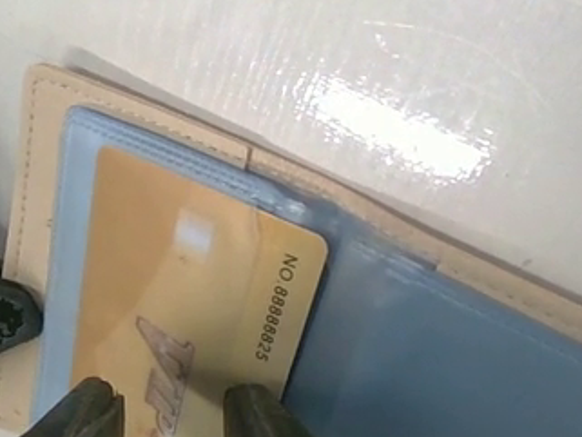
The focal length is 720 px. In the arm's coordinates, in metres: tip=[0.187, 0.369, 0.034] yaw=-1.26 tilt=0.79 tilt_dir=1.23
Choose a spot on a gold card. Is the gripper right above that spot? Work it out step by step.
Gold card: pixel (189, 291)
Going straight down, the gripper lands at: (215, 374)
Offset right in the image: about -0.007 m
Offset up in the image: about 0.018 m
Image right, in the arm's axes = (cos(yaw), sin(yaw)) = (cos(-1.26), sin(-1.26)) = (0.306, -0.952)
Image up, in the arm's axes = (-sin(yaw), cos(yaw)) = (0.952, 0.306)
Move = offset right * image right + offset up * image up = -0.007 * (0.306, -0.952) + 0.018 * (0.952, 0.306) = (0.015, 0.012) m
Target = tip + move = (0.187, 0.369) + (0.015, 0.012) = (0.202, 0.381) m
Distance to move = sqrt(0.015^2 + 0.012^2) = 0.019 m
Lined up (within 0.02 m)? 0.019 < 0.02, so yes
